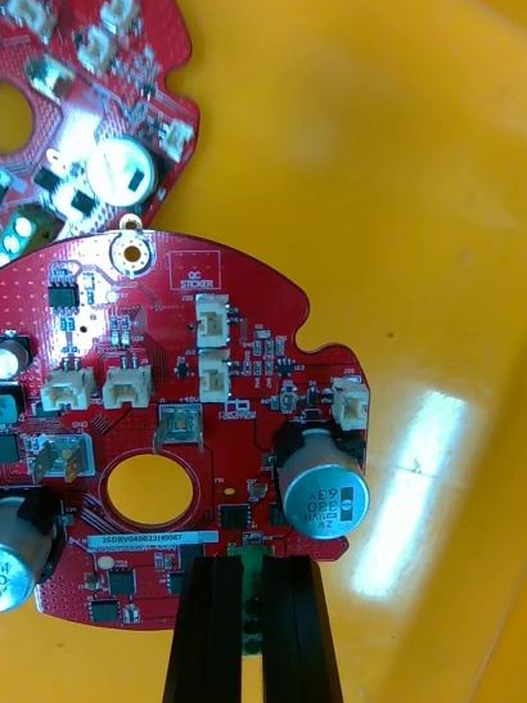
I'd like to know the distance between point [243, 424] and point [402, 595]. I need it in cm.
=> about 11.9 cm
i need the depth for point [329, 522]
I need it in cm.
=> about 10.3 cm
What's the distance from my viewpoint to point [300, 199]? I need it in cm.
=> about 15.1 cm
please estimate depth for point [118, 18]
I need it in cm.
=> about 11.7 cm
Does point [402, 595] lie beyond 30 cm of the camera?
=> no
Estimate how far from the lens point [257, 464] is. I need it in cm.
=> about 11.8 cm
